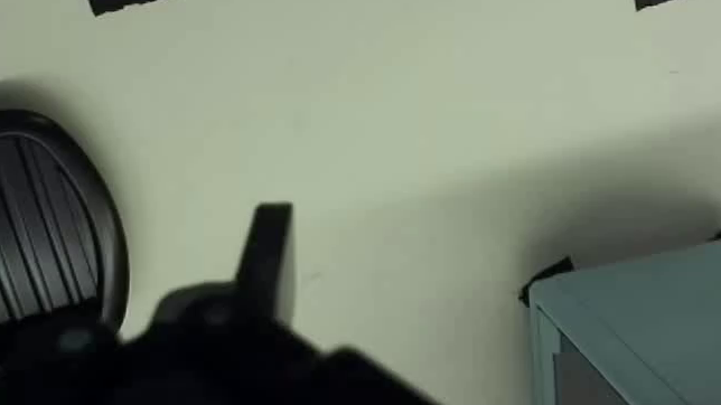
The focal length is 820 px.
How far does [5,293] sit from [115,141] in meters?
0.111

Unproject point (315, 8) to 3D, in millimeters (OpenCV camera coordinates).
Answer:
(-27, -114, 474)

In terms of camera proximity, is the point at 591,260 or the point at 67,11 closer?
the point at 67,11

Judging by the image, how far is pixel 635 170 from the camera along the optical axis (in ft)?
1.836

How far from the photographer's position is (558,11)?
50.9cm

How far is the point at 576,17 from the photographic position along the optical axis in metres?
0.513

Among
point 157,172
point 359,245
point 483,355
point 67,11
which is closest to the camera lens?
point 67,11

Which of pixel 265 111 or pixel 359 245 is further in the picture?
pixel 359 245

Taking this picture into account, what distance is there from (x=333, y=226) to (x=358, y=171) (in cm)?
3.9

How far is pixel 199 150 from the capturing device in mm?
488

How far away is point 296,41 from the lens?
18.85 inches

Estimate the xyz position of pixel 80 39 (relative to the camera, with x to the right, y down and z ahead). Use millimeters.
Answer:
(-157, -91, 452)

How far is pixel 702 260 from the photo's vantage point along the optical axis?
0.525 metres

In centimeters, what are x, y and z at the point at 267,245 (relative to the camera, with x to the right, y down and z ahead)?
(-1.6, 0.7, 13.8)

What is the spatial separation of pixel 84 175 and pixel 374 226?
182 mm

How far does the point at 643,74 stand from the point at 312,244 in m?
0.243

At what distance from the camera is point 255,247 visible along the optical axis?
13.8cm

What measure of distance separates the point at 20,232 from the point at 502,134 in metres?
0.299

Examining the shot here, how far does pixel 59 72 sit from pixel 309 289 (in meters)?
0.203

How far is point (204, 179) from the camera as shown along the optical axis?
0.494 meters

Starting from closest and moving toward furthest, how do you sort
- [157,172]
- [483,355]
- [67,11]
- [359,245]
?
[67,11] < [157,172] < [359,245] < [483,355]

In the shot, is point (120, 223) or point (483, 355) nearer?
point (120, 223)

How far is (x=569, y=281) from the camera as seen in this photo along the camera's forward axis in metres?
0.525
